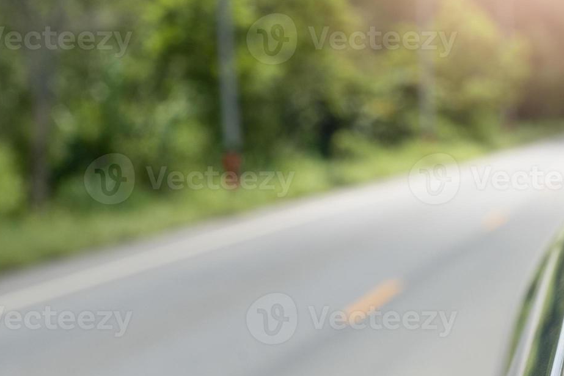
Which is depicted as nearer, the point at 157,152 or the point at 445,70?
the point at 157,152

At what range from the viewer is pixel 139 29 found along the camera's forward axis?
19.8 meters

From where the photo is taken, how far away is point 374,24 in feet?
187

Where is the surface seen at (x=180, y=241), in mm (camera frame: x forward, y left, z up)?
(12069, 1312, -696)

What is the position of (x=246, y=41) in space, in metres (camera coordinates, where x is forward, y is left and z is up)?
(21.19, 0.80, 3.32)

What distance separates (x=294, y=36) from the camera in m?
22.9

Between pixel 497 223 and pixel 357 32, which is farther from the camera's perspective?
pixel 357 32

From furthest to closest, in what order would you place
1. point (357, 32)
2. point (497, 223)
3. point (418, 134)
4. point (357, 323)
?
point (418, 134), point (357, 32), point (497, 223), point (357, 323)

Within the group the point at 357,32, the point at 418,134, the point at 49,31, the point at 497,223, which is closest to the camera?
the point at 497,223

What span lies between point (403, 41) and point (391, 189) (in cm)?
1660

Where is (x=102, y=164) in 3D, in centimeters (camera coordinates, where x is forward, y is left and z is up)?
(1708, 328, 43)

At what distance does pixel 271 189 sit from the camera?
17815 millimetres

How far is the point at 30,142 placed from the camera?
1636 cm

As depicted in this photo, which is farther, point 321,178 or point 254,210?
point 321,178

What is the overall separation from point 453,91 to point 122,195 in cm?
2367

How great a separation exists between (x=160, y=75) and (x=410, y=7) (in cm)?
4154

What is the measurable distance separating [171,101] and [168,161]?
195 cm

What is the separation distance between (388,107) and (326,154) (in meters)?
4.98

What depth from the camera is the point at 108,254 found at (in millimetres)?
11321

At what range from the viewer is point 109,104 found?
17.4m

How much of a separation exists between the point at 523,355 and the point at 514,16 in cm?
5259

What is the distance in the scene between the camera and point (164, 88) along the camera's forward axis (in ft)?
71.6

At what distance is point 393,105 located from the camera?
3232 cm
